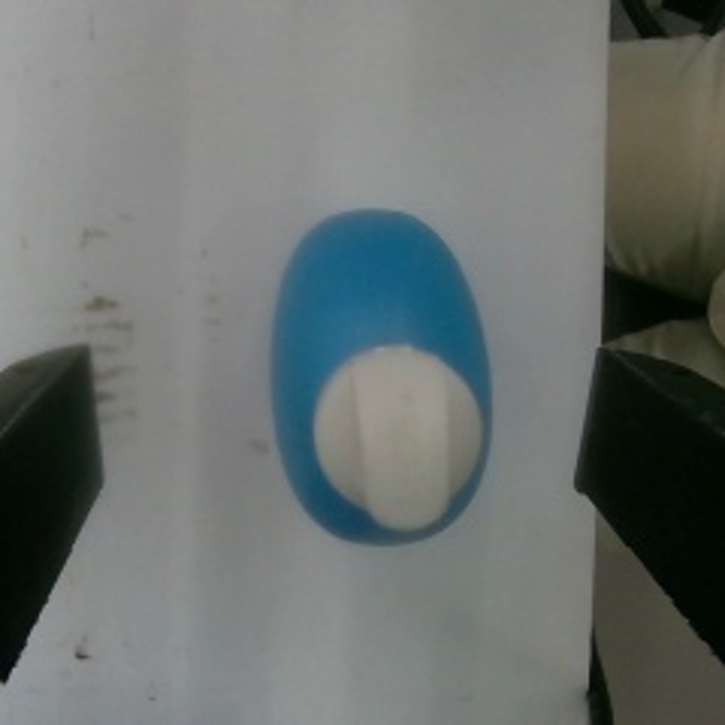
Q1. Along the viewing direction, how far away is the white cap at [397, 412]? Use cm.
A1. 12.0

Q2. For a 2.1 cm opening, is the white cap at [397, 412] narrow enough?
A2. Nope.

